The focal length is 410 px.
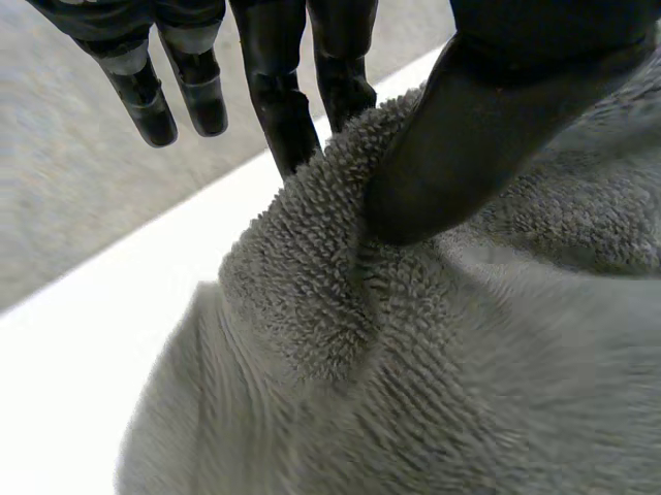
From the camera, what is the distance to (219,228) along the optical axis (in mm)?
495

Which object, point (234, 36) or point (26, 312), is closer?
point (26, 312)

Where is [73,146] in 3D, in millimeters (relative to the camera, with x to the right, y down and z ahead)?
(-331, -134, 516)

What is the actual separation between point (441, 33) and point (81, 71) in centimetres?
71.8

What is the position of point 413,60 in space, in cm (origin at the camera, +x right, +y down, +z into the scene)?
(17.3, -40.2, 84.9)

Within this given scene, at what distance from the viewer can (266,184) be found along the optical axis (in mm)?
578

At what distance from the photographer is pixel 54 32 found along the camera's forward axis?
1.572ft

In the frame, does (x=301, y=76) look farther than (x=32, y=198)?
Yes

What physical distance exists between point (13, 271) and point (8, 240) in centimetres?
4.0

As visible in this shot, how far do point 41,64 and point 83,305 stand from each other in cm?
29.4

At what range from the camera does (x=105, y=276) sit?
19.22 inches

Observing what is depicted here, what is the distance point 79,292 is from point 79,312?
0.056m

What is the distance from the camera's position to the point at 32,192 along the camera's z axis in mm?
499

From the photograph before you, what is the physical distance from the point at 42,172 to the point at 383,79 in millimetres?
605

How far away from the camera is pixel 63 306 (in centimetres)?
45.5

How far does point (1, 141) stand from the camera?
0.471m

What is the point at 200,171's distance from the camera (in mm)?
625

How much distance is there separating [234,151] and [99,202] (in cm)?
21.3

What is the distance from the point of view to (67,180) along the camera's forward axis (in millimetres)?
519

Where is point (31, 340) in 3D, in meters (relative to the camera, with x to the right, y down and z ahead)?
(-0.306, 0.092, 0.409)
